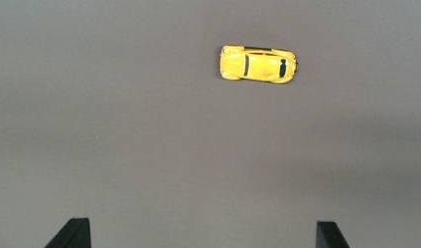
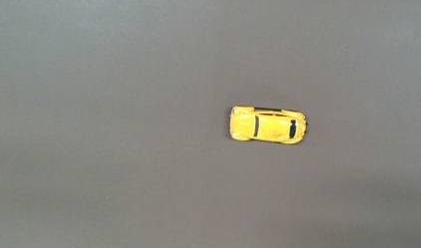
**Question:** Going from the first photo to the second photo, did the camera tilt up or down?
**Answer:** up

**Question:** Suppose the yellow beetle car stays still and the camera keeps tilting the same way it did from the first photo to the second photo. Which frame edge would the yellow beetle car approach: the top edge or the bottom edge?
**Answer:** the bottom edge

